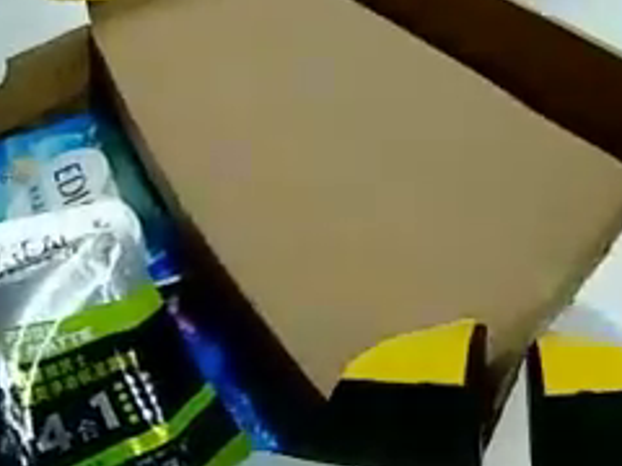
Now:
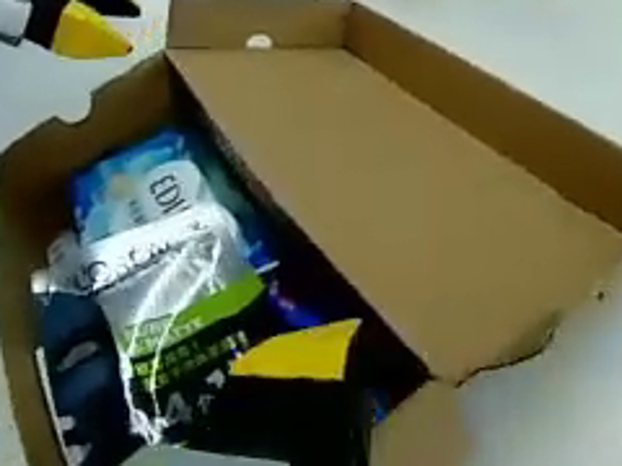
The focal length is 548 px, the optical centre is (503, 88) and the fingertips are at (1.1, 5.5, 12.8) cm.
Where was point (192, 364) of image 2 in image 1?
[74, 381]
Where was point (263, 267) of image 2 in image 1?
[162, 280]
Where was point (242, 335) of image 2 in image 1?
[133, 354]
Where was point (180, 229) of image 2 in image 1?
[79, 223]
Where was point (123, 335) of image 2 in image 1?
[3, 336]
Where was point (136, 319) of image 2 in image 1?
[20, 320]
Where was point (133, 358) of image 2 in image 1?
[14, 365]
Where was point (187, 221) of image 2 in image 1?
[89, 216]
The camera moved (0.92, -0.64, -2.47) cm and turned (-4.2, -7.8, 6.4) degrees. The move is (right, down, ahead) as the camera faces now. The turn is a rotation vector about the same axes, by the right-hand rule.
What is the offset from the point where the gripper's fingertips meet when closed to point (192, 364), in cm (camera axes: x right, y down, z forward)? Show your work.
Match in image 1: (74, 381)
Lens distortion: too large to triangulate
Depth by eye ≈ 17.3 cm
Right of the camera ≈ -12.5 cm
Down from the camera ≈ 11.0 cm
From the fingertips = (right, down, depth) − fingertips = (-12.5, 11.0, 17.3) − (1.1, 5.5, 12.8) = (-13.6, 5.5, 4.5) cm
Is that point where the fingertips would close? no
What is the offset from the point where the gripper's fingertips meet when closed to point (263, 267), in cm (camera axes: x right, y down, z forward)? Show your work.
Match in image 1: (162, 280)
Lens distortion: too large to triangulate
Depth by eye ≈ 22.5 cm
Right of the camera ≈ -11.0 cm
Down from the camera ≈ 8.2 cm
From the fingertips = (right, down, depth) − fingertips = (-11.0, 8.2, 22.5) − (1.1, 5.5, 12.8) = (-12.1, 2.7, 9.7) cm
Is that point where the fingertips would close? no
